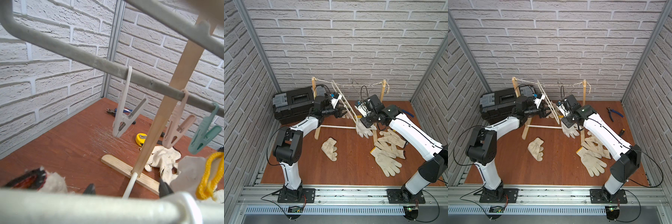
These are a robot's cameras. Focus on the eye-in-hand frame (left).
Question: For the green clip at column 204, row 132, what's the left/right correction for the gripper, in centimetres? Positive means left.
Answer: -11

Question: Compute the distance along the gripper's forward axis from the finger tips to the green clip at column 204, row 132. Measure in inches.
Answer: 4

